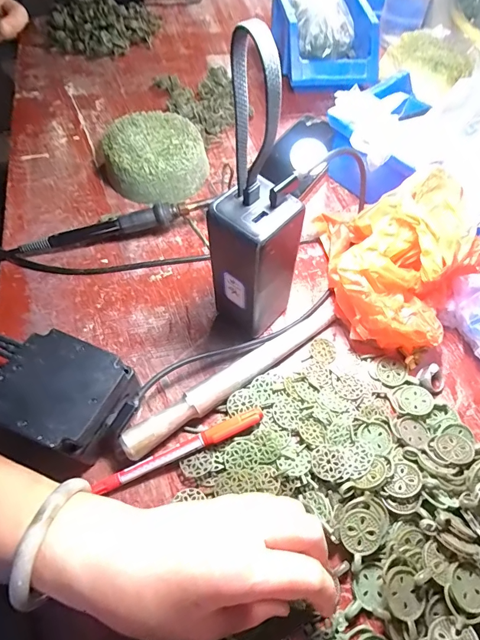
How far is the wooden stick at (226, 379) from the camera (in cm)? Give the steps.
Edge pixels: (122, 451), (333, 310)
Actual span ≈ 21.7 cm
Apparent span = √((333 − 122)² + (451 − 310)²) = 254 px
Focal length ≈ 390 px
Depth = focal length × actual span / apparent span = 390 × 21.7 / 254 = 33.3 cm
